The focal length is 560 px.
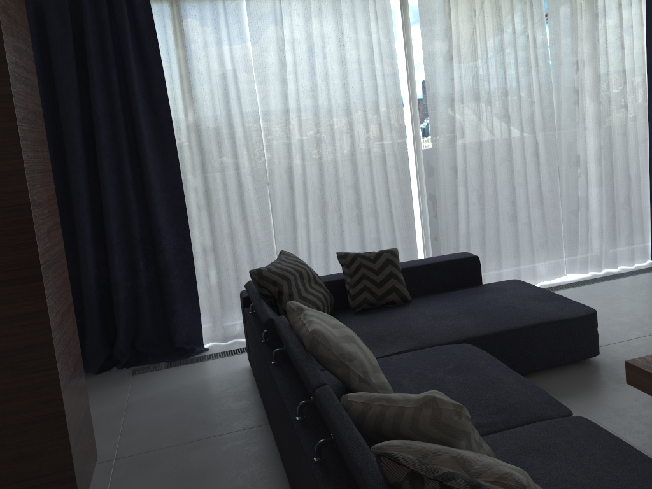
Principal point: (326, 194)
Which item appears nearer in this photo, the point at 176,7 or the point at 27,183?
the point at 27,183

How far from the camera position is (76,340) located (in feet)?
8.55

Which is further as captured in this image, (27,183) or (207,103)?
(207,103)

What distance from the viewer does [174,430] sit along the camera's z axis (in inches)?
115

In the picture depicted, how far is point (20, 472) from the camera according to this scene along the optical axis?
7.29ft

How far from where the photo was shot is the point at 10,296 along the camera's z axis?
217cm

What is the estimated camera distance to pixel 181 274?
394 cm

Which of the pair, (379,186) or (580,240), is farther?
(580,240)

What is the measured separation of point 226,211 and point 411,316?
1.56 m

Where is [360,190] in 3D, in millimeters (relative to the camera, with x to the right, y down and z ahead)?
(257, -27, 4250)

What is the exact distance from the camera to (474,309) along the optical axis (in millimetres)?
3255

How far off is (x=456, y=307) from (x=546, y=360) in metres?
0.55

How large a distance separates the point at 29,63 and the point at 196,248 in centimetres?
187

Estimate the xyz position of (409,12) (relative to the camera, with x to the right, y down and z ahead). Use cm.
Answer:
(66, -144, 446)

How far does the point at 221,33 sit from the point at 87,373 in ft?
8.15

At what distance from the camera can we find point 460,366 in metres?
2.55

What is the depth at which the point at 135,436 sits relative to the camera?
289 centimetres

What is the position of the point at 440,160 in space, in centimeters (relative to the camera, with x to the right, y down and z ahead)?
(90, -26, 441)

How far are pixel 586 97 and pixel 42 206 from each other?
13.8 ft

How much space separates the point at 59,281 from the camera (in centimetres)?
244

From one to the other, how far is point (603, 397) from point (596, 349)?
425 mm

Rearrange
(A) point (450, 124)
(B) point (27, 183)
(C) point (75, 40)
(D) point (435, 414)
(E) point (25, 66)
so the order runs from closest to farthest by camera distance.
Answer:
(D) point (435, 414), (B) point (27, 183), (E) point (25, 66), (C) point (75, 40), (A) point (450, 124)

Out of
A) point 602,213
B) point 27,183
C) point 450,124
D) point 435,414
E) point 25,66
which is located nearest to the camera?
point 435,414
